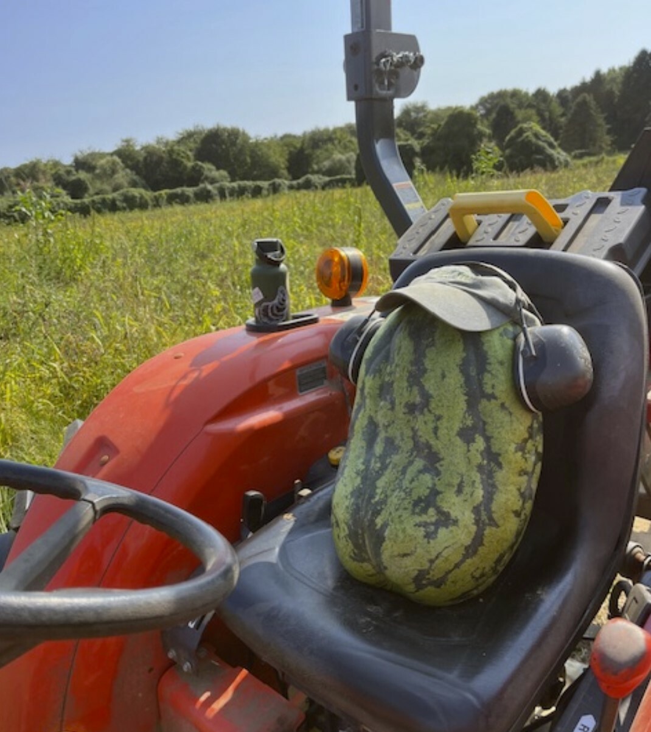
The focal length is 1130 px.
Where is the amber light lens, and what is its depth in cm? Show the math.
Location: (342, 272)
Edges: (325, 296), (358, 249)
Span in pixels = sqrt((358 - 325)^2 + (296 - 249)^2) = 57 px
True span ≈ 10.9 cm
Depth = focal length * true span / span in pixels = 1130 * 10.9 / 57 = 216.1 cm
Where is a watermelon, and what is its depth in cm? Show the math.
Location: (435, 461)
Edges: (422, 601), (448, 325)
Span in pixels = sqrt((448 - 422)^2 + (601 - 325)^2) = 277 px
True span ≈ 37.4 cm
Depth = focal length * true span / span in pixels = 1130 * 37.4 / 277 = 152.6 cm
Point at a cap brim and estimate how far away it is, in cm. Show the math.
Location: (447, 306)
Edges: (387, 293), (510, 319)
Span in pixels = sqrt((510 - 387)^2 + (319 - 293)^2) = 126 px
True span ≈ 17.0 cm
Depth = focal length * true span / span in pixels = 1130 * 17.0 / 126 = 152.5 cm
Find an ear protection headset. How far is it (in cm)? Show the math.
Location: (534, 352)
Edges: (336, 332), (591, 363)
Span in pixels = sqrt((591 - 336)^2 + (363 - 332)^2) = 257 px
True span ≈ 34.0 cm
Depth = focal length * true span / span in pixels = 1130 * 34.0 / 257 = 149.5 cm
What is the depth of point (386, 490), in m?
1.536
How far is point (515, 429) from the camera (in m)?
1.516
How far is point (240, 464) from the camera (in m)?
1.796
